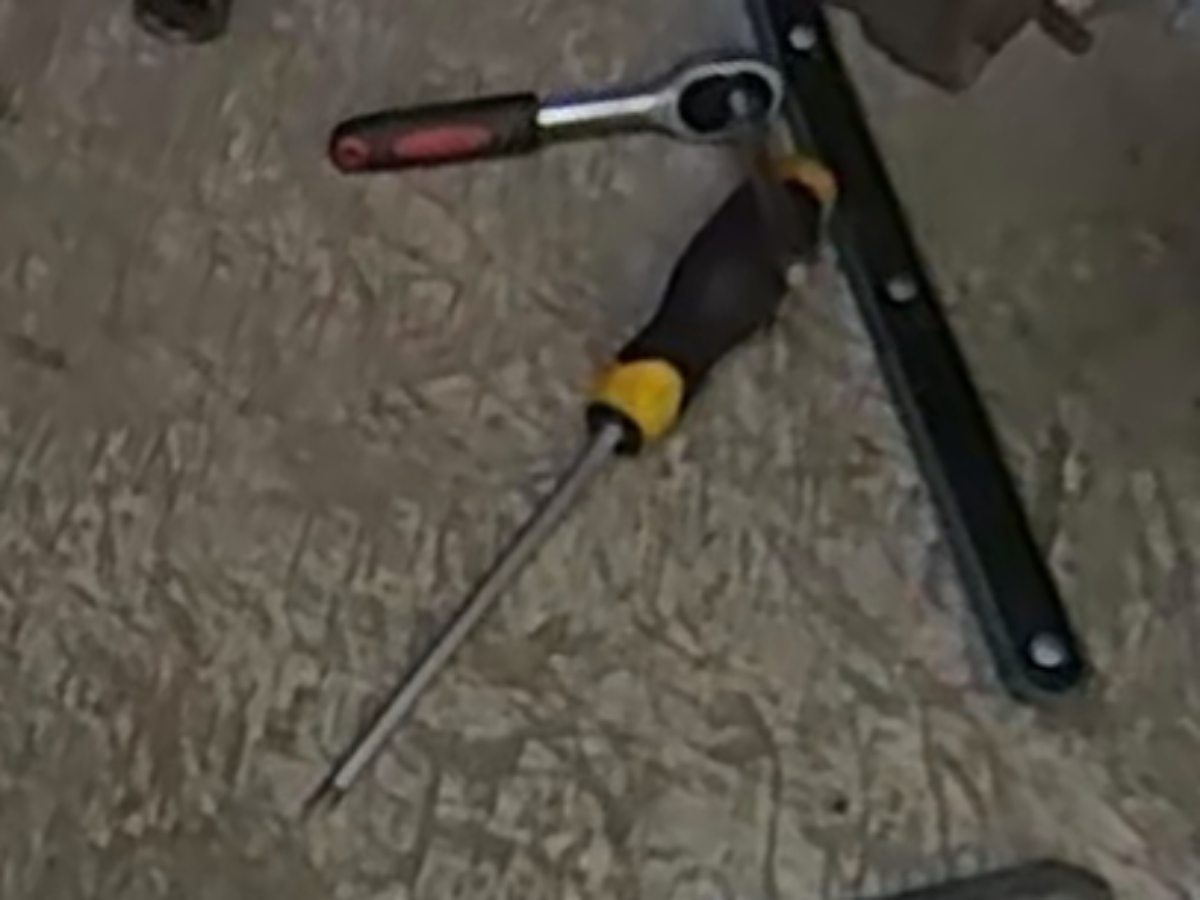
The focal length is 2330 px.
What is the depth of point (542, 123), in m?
0.725
